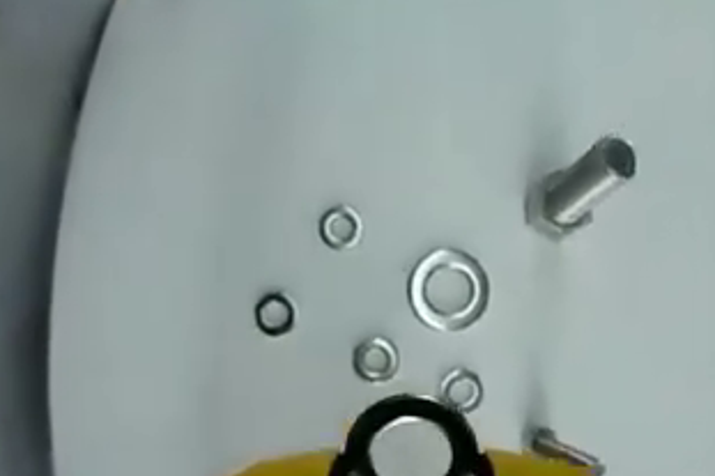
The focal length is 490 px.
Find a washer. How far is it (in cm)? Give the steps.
Position in the image: (444, 258)
Endpoints: (408, 289), (488, 289)
Span in the image = 488 - 408 = 80 px
Physical span ≈ 3.6 cm
Depth = focal length · physical span / span in the image = 490 · 3.6 / 80 = 22.1 cm
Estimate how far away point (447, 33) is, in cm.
24.3
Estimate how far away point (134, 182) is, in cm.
21.6
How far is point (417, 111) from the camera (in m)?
0.23
